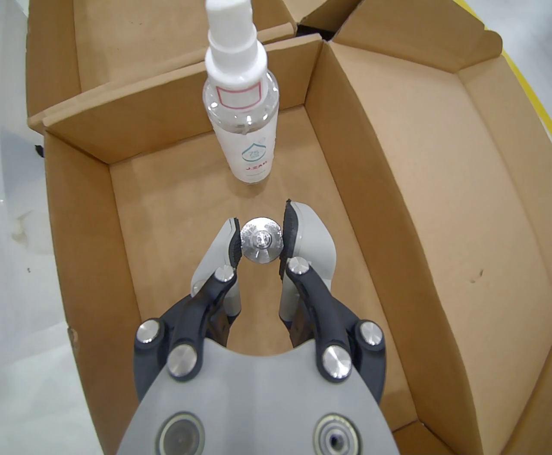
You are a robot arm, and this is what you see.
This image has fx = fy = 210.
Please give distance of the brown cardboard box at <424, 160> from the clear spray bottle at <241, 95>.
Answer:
5.5 in.
